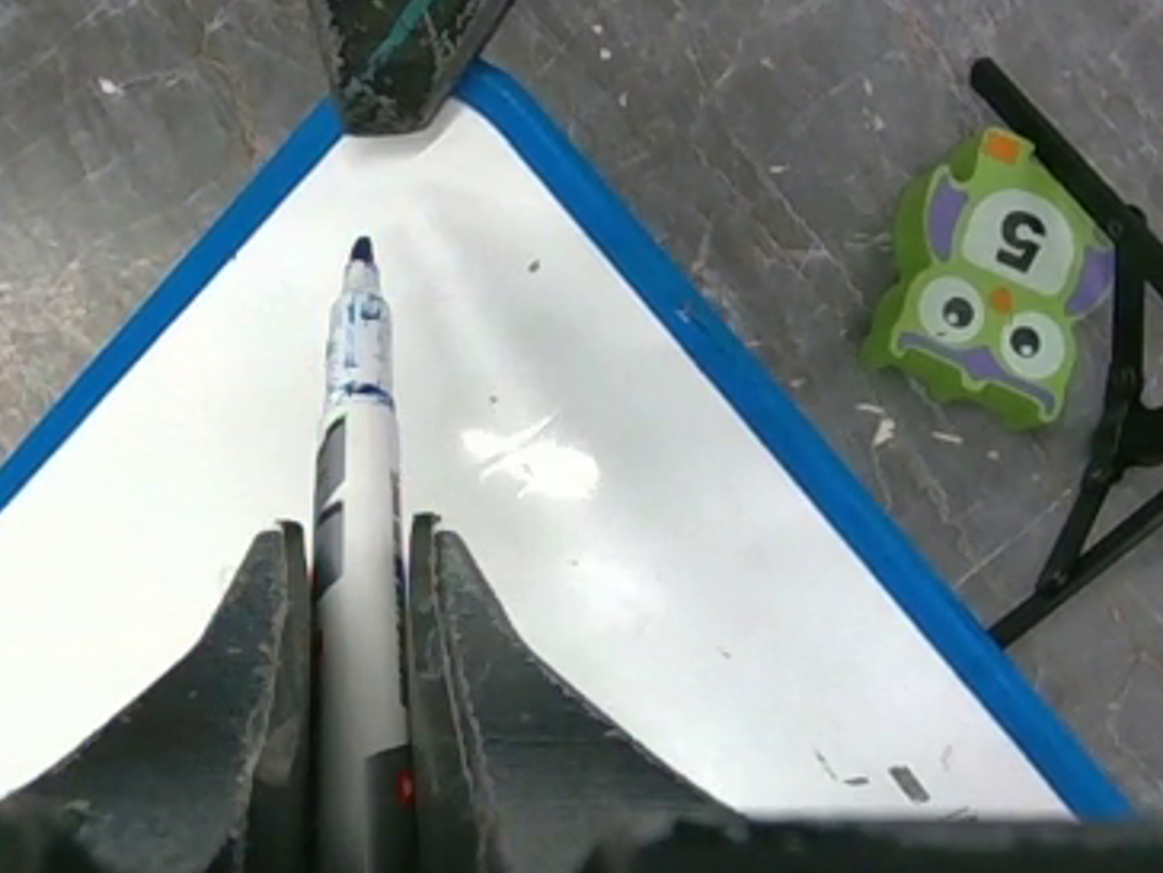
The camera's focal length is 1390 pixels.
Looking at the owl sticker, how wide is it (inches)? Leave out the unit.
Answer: 2.1
